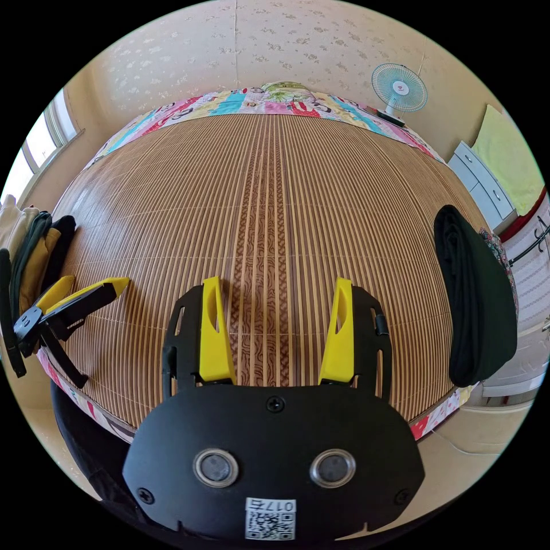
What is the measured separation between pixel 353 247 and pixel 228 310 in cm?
13.9

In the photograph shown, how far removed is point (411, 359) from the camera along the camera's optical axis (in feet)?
0.38

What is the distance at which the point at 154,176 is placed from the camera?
0.21 m

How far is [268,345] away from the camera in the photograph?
0.398 feet

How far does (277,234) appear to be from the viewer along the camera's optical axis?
16.1 centimetres

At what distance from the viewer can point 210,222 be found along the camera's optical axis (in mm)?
166

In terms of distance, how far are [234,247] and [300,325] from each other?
9.7cm

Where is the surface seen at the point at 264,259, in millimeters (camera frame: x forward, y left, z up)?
(149, 11, 19)

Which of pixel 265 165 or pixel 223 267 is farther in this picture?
pixel 265 165

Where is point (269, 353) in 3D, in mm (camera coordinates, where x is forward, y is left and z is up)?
(119, 5, -58)

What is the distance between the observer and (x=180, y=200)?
0.18 m

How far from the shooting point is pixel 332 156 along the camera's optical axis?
231 mm

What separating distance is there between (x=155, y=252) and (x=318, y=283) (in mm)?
177

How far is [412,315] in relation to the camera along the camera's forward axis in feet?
0.43

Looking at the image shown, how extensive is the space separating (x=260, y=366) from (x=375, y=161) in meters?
0.41

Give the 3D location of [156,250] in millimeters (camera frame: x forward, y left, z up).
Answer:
(151, 135, 33)

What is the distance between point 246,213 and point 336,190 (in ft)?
0.42

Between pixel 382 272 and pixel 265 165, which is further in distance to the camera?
pixel 265 165

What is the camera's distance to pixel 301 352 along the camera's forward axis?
11.9 centimetres

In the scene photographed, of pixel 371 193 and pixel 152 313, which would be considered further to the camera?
pixel 371 193

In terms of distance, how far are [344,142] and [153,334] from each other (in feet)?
1.55
